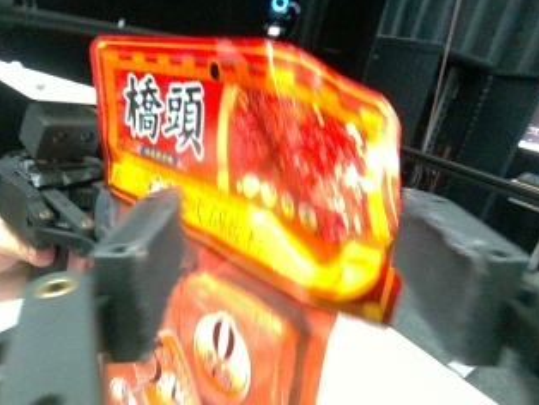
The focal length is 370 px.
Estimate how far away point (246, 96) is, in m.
0.158
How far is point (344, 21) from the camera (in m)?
1.508
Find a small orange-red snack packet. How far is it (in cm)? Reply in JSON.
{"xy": [236, 122], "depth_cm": 16.4}
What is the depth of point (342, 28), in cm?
152.8
